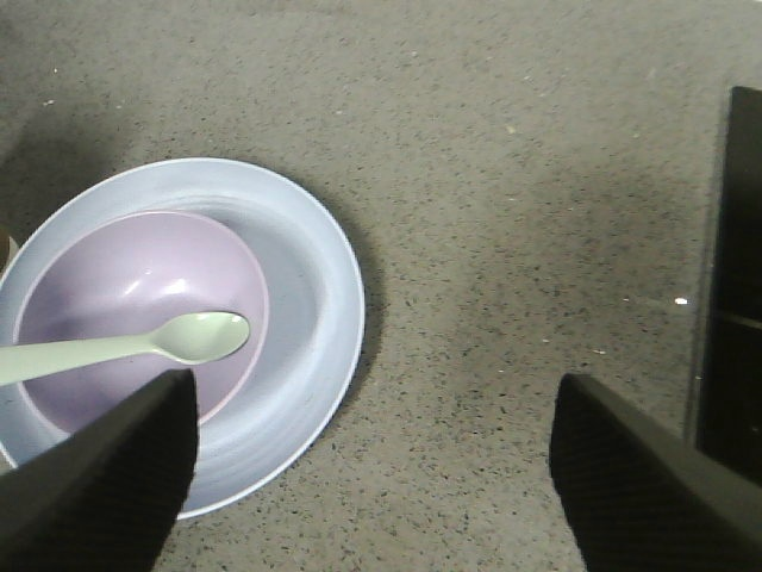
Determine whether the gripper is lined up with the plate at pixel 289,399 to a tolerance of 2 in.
Nope.
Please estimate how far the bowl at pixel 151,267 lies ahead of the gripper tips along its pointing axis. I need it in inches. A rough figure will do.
Approximately 10 in.
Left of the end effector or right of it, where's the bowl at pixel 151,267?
Left.
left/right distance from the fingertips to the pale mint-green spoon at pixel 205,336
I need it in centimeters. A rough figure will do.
Left by 10 cm.
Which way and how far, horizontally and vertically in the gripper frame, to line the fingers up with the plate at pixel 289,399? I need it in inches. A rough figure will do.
Left by 2 in, then down by 5 in.
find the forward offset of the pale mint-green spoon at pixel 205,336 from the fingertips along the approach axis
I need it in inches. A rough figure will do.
Approximately 8 in.
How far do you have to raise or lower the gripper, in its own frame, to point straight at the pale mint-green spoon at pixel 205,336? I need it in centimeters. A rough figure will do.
Down by 9 cm.
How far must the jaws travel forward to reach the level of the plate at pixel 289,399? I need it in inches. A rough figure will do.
Approximately 7 in.
